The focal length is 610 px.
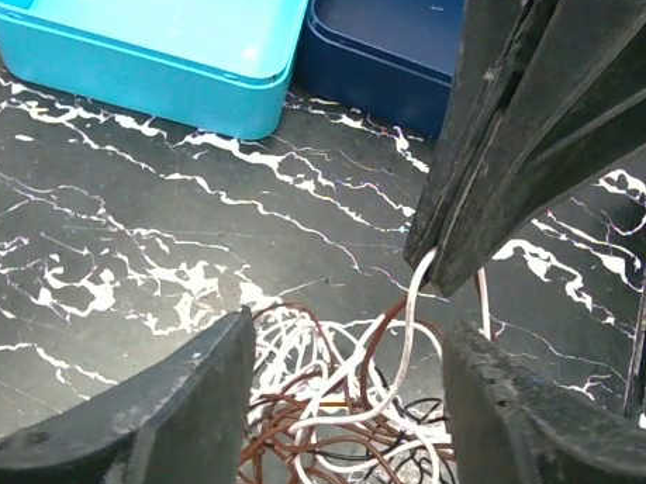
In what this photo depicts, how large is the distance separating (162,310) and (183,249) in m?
0.040

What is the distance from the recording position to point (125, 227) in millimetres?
367

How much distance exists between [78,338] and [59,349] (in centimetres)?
1.1

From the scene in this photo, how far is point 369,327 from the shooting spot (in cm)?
36.6

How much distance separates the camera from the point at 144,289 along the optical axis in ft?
1.151

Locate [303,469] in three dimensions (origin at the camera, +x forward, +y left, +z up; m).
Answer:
(0.318, 0.010, -0.120)

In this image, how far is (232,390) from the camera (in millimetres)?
97

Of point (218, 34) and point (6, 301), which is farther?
point (218, 34)

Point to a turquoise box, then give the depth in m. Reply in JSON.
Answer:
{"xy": [162, 13], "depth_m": 0.448}

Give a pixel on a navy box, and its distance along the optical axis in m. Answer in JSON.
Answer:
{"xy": [387, 27], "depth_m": 0.485}

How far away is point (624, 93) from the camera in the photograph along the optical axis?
0.128 m

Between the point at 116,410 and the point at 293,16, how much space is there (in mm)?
434

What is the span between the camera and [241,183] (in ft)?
1.299

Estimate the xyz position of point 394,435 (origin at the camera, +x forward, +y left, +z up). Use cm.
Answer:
(33.6, -4.0, -10.8)

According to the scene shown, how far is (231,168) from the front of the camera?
400 millimetres

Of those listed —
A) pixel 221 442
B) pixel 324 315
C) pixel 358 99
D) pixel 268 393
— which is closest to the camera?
pixel 221 442

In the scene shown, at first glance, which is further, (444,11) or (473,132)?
(444,11)

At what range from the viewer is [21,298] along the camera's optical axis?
0.336 meters
